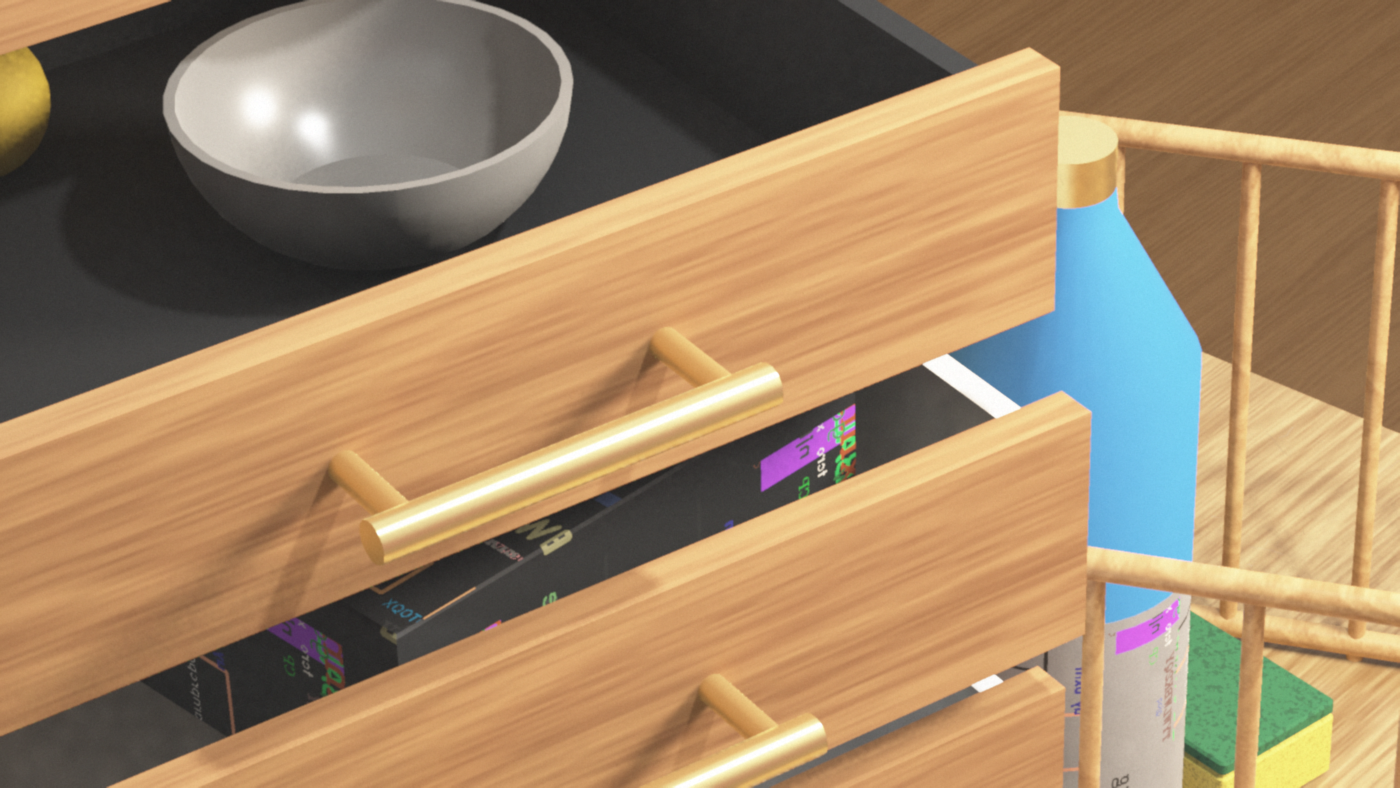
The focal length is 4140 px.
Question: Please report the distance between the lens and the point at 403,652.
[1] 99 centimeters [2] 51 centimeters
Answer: [1] 99 centimeters

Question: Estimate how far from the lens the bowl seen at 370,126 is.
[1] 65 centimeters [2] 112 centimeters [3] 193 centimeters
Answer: [2] 112 centimeters

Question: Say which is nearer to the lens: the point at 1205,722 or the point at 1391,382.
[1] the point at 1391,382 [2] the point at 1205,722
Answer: [2] the point at 1205,722

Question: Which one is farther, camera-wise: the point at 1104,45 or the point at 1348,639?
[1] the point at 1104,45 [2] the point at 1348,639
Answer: [1] the point at 1104,45

